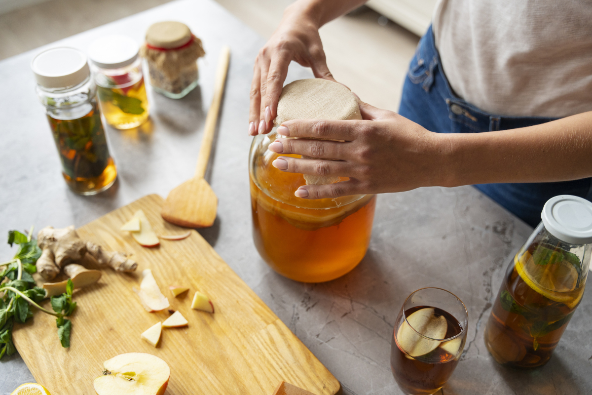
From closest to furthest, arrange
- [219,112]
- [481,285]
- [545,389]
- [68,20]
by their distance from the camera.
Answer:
[545,389] < [481,285] < [219,112] < [68,20]

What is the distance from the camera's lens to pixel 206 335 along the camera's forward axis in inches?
28.4

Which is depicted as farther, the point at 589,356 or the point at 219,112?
the point at 219,112

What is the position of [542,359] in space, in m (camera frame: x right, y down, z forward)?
(0.37, 0.24, 0.68)

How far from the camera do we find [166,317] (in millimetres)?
745

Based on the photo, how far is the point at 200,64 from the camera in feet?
4.13

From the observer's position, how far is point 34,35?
2848 millimetres

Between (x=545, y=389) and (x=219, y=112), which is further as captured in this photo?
(x=219, y=112)

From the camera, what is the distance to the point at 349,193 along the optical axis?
0.63 meters

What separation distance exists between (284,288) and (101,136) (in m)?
0.47

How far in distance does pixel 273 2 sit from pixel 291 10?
257 centimetres

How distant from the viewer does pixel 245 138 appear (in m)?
1.09

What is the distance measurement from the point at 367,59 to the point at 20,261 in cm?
252

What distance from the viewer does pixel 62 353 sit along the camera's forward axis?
69 centimetres

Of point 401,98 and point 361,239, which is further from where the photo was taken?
point 401,98

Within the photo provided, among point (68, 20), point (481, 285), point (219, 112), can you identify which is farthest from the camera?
point (68, 20)

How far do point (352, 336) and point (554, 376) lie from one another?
31cm

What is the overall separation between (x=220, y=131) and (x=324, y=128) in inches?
22.1

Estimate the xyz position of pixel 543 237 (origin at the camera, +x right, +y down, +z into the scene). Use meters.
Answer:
(0.32, 0.05, 0.58)

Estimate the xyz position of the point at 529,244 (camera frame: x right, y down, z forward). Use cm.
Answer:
(31, 6, 60)

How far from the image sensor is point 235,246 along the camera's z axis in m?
0.89

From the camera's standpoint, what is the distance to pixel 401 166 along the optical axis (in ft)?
2.06

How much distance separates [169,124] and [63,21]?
245 centimetres
